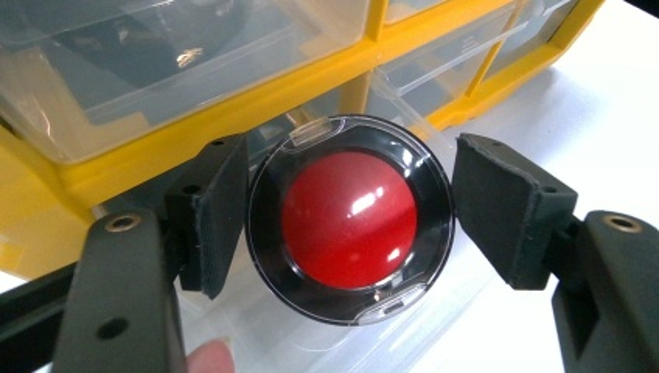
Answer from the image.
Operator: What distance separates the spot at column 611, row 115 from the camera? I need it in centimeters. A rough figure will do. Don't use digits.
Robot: Thirty centimetres.
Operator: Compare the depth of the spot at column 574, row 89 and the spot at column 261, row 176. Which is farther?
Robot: The spot at column 574, row 89.
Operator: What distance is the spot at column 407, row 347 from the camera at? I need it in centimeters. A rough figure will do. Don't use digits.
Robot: Nineteen centimetres.
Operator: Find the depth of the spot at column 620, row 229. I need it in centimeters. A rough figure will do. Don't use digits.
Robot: Seven centimetres.
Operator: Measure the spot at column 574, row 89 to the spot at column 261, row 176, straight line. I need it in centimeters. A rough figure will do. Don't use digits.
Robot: Thirty-five centimetres.
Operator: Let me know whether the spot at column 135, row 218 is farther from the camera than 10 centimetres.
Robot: No.
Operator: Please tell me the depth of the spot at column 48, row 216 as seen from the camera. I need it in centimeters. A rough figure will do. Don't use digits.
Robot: Nine centimetres.
